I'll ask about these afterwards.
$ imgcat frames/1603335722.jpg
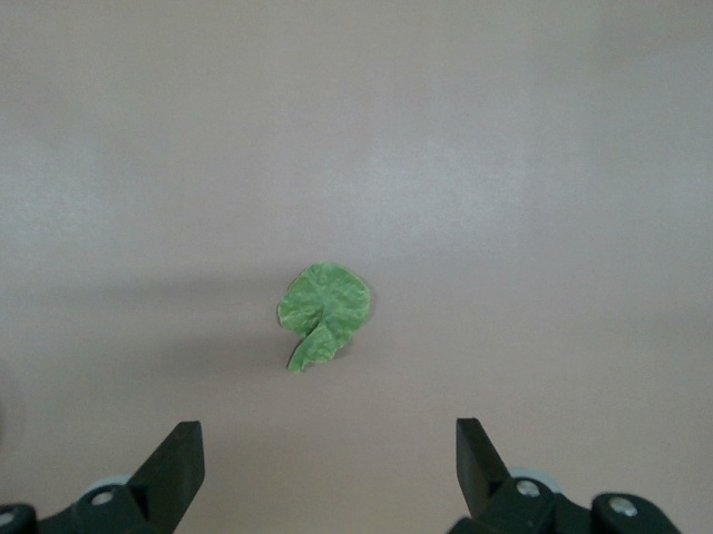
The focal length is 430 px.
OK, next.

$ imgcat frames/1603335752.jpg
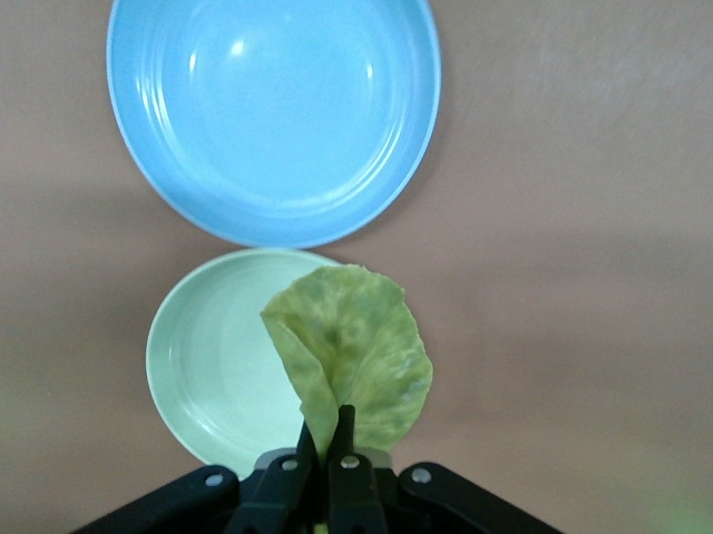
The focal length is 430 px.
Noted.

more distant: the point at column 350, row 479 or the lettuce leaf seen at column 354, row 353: The lettuce leaf seen at column 354, row 353
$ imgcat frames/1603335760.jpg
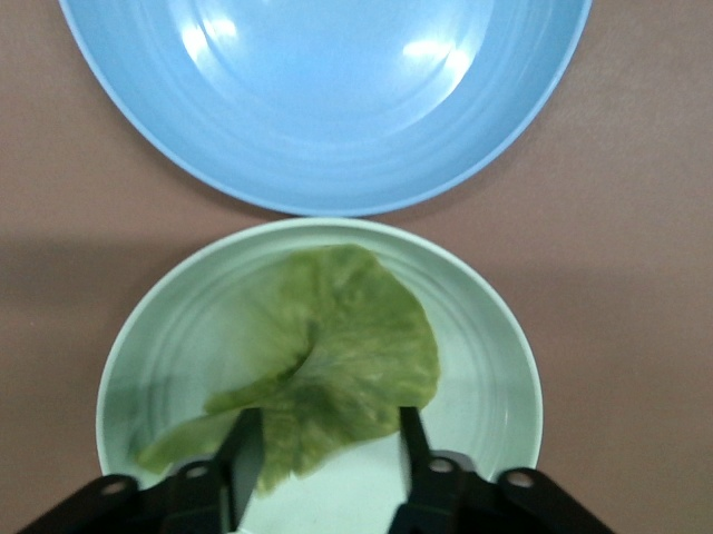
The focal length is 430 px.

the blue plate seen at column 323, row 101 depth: 7.2in
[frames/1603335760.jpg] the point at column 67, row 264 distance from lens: 7.8in
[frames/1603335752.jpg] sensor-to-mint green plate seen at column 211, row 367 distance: 13.3in
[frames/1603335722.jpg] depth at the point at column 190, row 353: 21.7in
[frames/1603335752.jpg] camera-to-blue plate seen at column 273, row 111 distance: 11.0in
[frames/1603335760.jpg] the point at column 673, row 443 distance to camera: 9.1in
